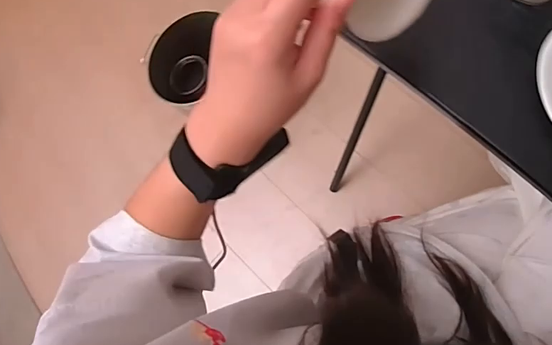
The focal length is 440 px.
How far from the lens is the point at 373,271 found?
17.80 inches

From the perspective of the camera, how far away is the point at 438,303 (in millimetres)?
412

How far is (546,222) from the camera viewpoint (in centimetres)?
40.6

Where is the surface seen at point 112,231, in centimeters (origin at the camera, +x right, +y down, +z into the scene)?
(-13.5, 4.9, 33.7)

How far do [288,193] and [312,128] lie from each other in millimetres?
195

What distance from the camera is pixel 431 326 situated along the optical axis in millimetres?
388

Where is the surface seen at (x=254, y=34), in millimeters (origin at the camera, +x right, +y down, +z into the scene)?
(-14, -78, 240)

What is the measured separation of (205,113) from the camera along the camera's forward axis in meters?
0.29

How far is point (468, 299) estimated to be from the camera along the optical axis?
414 mm

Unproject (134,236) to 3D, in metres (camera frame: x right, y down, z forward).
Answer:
(-0.111, 0.050, 0.326)

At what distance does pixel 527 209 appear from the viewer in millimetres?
491

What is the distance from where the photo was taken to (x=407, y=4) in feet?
0.96

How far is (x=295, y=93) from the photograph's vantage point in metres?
0.27
